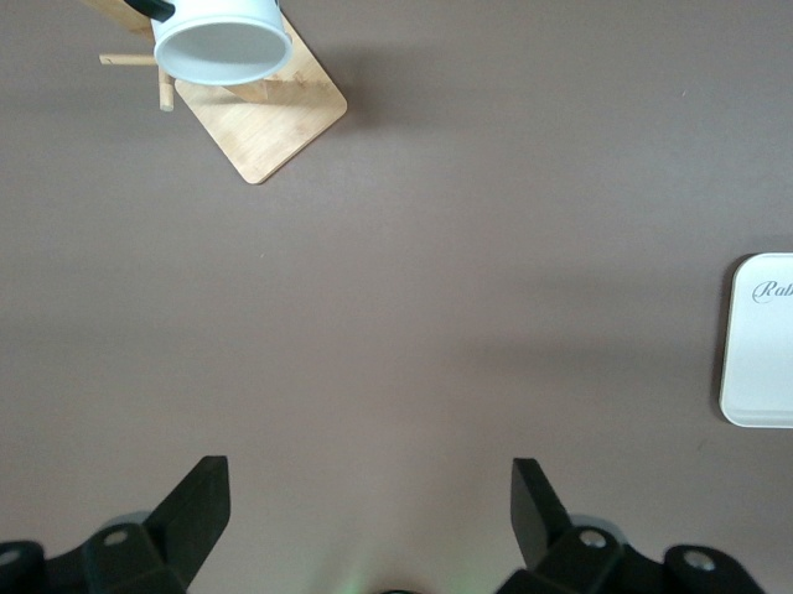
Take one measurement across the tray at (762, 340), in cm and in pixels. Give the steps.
Physical span ~ 22.0 cm
Opposite edges: (755, 255), (755, 427)
Span in the image = 427 - 255 = 172 px
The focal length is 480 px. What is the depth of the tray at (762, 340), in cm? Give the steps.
Depth = focal length * physical span / span in the image = 480 * 22.0 / 172 = 61.4 cm
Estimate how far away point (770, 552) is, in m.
0.643
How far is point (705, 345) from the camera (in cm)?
60.3
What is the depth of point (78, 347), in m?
0.676
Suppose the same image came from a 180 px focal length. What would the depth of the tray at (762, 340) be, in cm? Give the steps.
Depth = focal length * physical span / span in the image = 180 * 22.0 / 172 = 23.0 cm
